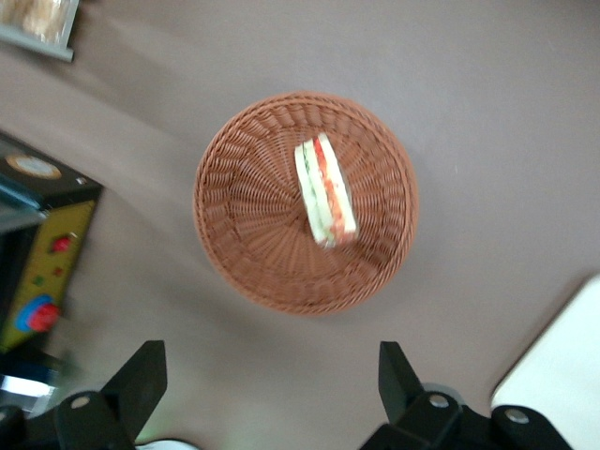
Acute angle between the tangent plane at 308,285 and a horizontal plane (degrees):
40°
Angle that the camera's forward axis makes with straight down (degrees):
13°
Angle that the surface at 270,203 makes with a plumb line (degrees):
86°
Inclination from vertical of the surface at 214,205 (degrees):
33°
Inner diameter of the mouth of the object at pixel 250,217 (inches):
10.8 inches
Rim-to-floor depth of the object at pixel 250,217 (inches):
1.6 inches
